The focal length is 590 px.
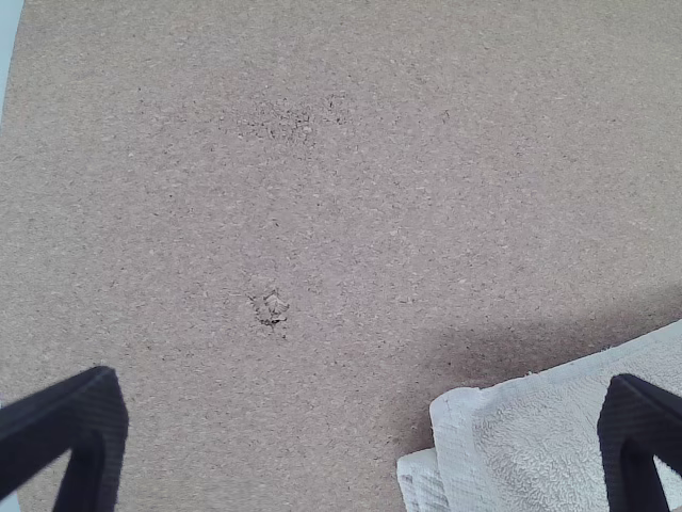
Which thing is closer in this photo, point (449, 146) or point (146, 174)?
point (146, 174)

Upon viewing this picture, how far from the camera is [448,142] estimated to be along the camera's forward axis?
0.233 metres

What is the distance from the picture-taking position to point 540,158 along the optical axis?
9.52 inches

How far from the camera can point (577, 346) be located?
24.2cm

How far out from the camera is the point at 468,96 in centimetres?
23.6

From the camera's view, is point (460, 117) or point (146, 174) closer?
point (146, 174)

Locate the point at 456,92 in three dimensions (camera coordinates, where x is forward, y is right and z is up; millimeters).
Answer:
(235, 37, 73)

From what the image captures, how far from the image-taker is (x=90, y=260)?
0.669 feet

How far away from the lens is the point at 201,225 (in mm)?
213

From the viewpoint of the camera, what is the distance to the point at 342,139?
22.4cm

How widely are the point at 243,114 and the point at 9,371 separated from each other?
0.144 metres

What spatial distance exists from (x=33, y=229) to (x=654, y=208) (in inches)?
10.99

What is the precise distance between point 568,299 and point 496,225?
0.047m

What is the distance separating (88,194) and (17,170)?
1.51 inches

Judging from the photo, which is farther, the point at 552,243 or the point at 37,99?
the point at 552,243

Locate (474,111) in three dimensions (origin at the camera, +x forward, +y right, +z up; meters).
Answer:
(0.236, 0.045, 0.065)

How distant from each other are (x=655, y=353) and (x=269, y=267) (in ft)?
0.571

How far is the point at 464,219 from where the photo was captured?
23.3 centimetres

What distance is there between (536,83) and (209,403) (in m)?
0.193

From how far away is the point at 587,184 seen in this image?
24.6 cm

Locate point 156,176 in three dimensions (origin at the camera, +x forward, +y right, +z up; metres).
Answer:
(0.210, -0.081, 0.034)
